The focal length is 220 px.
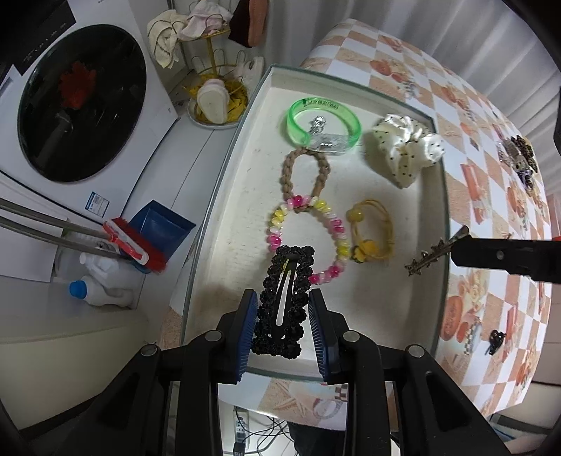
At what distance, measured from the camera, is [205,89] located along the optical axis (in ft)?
2.002

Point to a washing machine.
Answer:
(81, 101)

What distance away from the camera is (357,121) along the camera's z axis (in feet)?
0.644

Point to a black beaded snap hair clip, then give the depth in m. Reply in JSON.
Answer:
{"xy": [285, 298], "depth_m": 0.132}

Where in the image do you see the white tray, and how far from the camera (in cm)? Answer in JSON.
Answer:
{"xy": [224, 196], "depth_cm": 17.6}

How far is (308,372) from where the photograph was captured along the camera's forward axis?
0.143m

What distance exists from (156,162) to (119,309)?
0.635m

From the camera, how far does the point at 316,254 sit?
180 mm

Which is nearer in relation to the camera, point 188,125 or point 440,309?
point 440,309

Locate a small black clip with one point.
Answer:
[494,340]

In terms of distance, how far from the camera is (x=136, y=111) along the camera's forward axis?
0.549 m

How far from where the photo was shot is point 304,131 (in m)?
0.181

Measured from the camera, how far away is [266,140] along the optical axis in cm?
20.2

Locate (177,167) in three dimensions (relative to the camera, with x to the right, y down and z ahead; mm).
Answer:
(-449, -306, 806)

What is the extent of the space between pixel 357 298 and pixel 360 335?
106 mm

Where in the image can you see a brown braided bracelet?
[305,173]

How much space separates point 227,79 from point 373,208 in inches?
38.46

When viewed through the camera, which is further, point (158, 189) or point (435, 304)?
point (158, 189)

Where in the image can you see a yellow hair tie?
[370, 233]

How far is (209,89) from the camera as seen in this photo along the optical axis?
61.1cm

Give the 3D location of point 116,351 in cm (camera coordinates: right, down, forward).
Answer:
(-54.6, 36.8, 48.2)

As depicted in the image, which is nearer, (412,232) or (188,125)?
(412,232)

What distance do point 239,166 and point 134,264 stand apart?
0.655 meters
